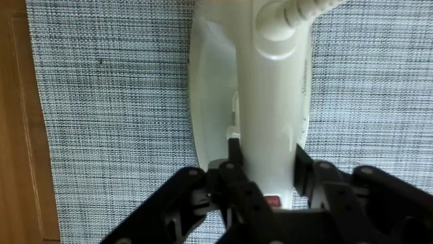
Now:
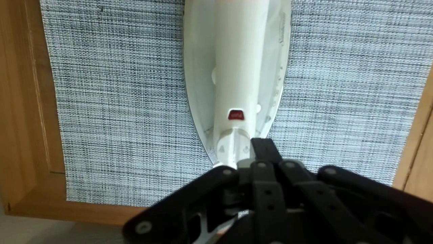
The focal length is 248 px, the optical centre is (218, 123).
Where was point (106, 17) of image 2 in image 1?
[105, 69]
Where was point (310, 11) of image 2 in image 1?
[325, 52]
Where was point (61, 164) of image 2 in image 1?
[56, 232]
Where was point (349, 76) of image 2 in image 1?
[372, 117]
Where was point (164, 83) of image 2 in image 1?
[170, 135]
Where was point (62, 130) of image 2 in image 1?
[57, 193]
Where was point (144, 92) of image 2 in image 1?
[148, 146]
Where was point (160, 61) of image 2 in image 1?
[166, 112]
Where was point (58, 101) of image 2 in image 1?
[52, 161]
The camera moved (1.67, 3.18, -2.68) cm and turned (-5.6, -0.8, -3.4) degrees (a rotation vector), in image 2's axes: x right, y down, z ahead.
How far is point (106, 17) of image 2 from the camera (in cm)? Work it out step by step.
In image 1: (105, 69)
Lens distortion: small
With the camera's turn undone = (105, 69) rotated by (5.6, 0.8, 3.4) degrees = (110, 37)
Shift in y = 37 - 17 = 20 px
Pixels from centre = 37 - 123 = -86 px
Depth = (focal length * move down - pixels from centre * move ahead) / shift = (248 * 3.18 - (-86) * (-2.68)) / 20 = (788.64 - 230.48) / 20 = 558.16 / 20 = 27.9 cm
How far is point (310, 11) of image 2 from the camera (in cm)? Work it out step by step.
In image 1: (325, 52)
Lens distortion: small
With the camera's turn undone = (325, 52) rotated by (5.6, 0.8, 3.4) degrees = (338, 31)
Shift in x = 338 - 310 = 28 px
Pixels from centre = 338 - 218 = 120 px
Depth = (focal length * move right - pixels from centre * move ahead) / shift = (248 * 1.67 - 120 * (-2.68)) / 28 = (414.16 - (-321.6)) / 28 = 735.76 / 28 = 26.3 cm
